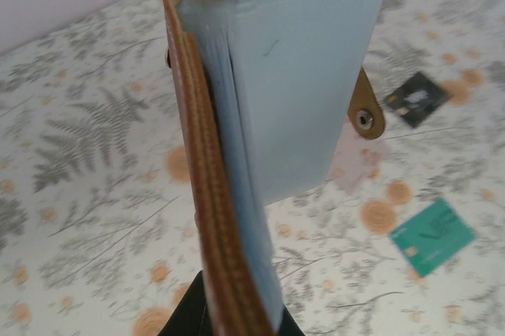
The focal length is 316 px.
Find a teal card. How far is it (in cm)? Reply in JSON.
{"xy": [434, 236], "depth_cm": 33.8}
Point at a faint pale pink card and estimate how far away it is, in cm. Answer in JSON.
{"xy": [363, 161], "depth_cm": 36.7}
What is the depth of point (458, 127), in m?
0.39
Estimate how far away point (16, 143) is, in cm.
35.3
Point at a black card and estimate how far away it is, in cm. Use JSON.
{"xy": [417, 98], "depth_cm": 40.4}
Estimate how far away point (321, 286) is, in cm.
31.3
